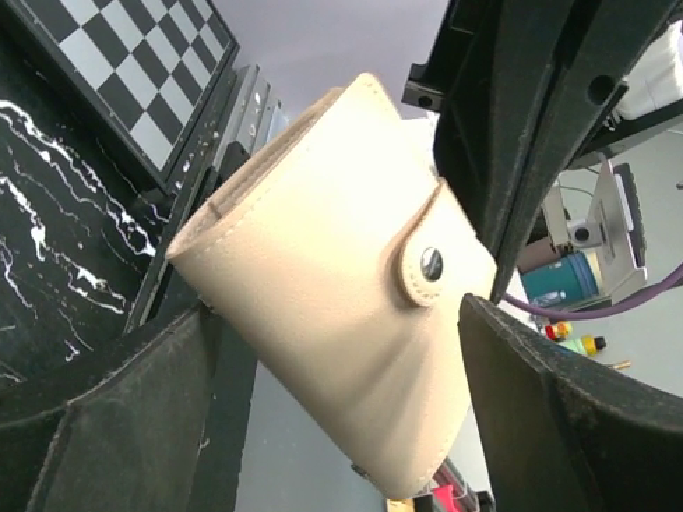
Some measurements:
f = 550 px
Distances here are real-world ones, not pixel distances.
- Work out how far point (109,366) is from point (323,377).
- ~5.8 centimetres.
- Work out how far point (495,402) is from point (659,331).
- ~297.3 centimetres.
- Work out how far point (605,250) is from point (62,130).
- ~79.5 centimetres.
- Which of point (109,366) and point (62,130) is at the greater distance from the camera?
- Point (62,130).
